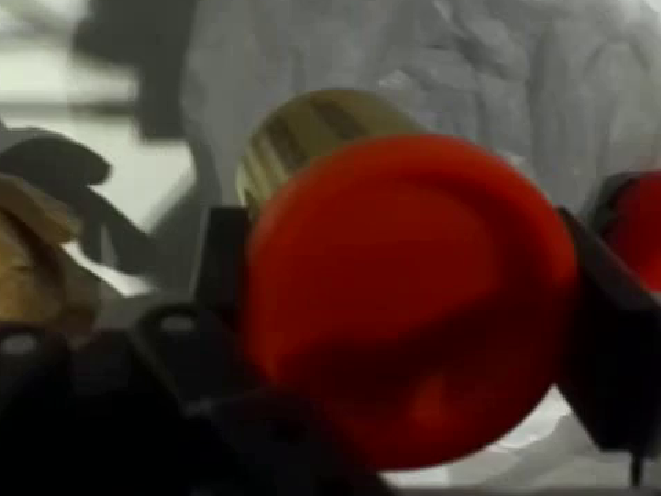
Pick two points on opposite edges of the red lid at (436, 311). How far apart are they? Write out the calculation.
Real span ~ 4.9 cm
Endpoints: (286, 184), (540, 400)
Span in the image = sqrt((540 - 286)**2 + (400 - 184)**2) = 333 px
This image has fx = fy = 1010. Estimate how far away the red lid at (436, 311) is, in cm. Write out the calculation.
Depth = focal length * real span / span in the image = 1010 * 4.9 / 333 = 14.9 cm
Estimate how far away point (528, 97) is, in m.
0.32
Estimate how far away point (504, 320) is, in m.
0.15
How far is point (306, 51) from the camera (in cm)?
28.4
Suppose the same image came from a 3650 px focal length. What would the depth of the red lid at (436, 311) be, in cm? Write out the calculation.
Depth = focal length * real span / span in the image = 3650 * 4.9 / 333 = 53.7 cm
